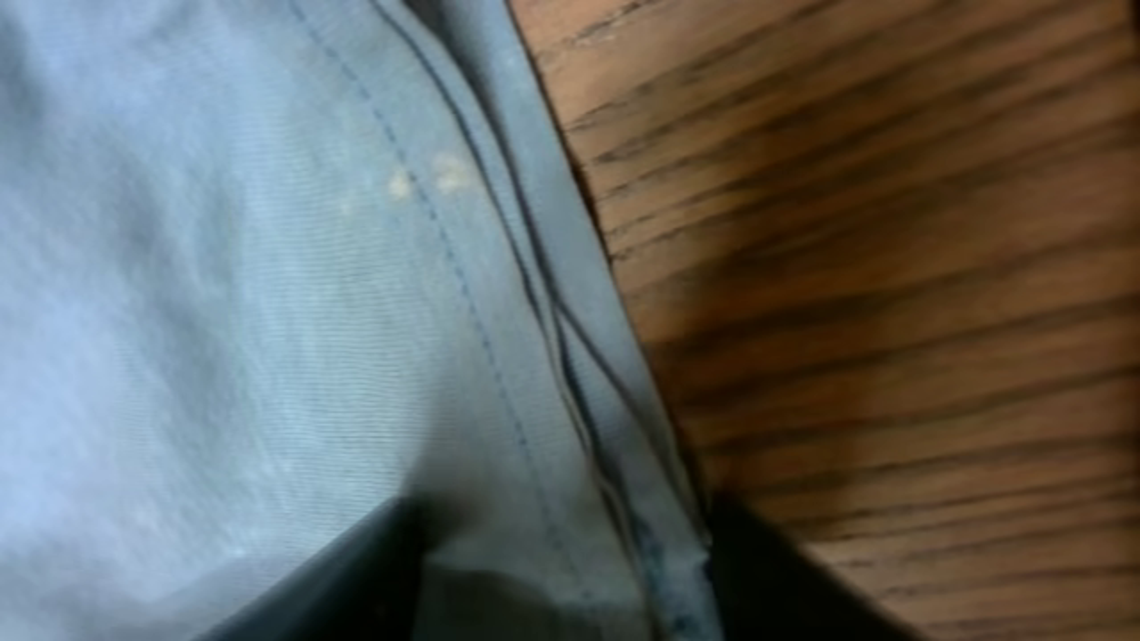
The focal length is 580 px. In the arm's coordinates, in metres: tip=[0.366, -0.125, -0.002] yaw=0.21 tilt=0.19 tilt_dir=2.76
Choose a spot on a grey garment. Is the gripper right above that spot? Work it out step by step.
Grey garment: pixel (317, 344)
Where the gripper would land: (564, 528)
Gap right in the picture ≈ -0.042 m
Gap up in the picture ≈ 0.028 m
Picture right, in the arm's axes = (cos(yaw), sin(yaw)) = (cos(0.21), sin(0.21)) = (0.978, 0.208)
Picture up, in the arm's axes = (-sin(yaw), cos(yaw)) = (-0.208, 0.978)
Move = gap right · picture right + gap up · picture up = -0.042 · (0.978, 0.208) + 0.028 · (-0.208, 0.978) = (-0.047, 0.019) m
Goal = tip + move = (0.366, -0.125) + (-0.047, 0.019) = (0.319, -0.106) m
Length of the move = √((-0.047)² + 0.019²) = 0.051 m
Lined up (within 0.02 m)? 0.051 ≥ 0.02, so no
